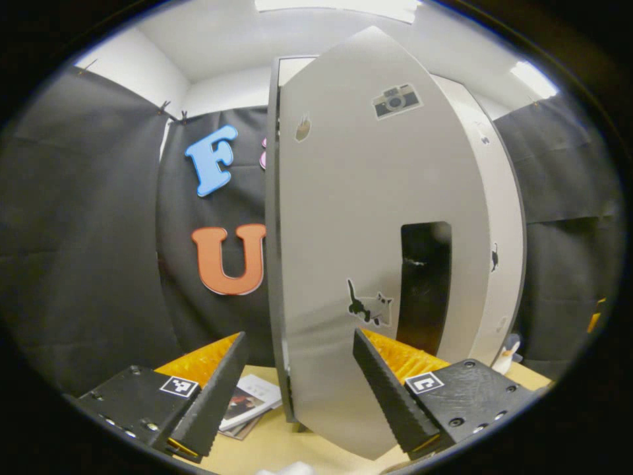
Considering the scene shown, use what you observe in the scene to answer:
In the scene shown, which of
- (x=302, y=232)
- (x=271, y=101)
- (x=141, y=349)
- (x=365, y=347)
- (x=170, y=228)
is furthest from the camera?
(x=170, y=228)

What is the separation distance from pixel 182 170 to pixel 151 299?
0.647 m

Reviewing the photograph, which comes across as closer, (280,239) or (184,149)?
(280,239)

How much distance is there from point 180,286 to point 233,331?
0.316 metres

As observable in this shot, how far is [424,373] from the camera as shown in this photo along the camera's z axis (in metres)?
0.065

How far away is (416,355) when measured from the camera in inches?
3.52

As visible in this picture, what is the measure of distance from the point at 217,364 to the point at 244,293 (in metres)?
0.771

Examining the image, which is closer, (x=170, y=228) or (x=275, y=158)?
(x=275, y=158)

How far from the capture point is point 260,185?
81.4 cm

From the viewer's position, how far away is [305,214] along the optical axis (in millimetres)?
259

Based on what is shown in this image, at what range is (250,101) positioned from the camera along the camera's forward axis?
87.2cm

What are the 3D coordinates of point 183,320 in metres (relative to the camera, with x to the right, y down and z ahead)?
(-0.587, 0.421, 0.737)

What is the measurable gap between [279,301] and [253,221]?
1.924ft

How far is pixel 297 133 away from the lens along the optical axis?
269 mm

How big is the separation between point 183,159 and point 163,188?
0.179m

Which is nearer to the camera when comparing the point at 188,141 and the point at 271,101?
the point at 271,101

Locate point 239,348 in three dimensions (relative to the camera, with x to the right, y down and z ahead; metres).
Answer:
(-0.047, 0.080, 0.110)

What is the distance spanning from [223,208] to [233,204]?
0.157 feet

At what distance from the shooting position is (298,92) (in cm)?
27.0

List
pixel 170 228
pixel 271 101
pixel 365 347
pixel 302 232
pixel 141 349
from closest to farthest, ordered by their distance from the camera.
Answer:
pixel 365 347 → pixel 302 232 → pixel 271 101 → pixel 141 349 → pixel 170 228

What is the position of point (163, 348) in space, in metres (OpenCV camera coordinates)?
(-0.626, 0.527, 0.582)

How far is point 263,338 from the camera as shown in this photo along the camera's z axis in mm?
786

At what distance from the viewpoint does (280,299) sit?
28.8 cm
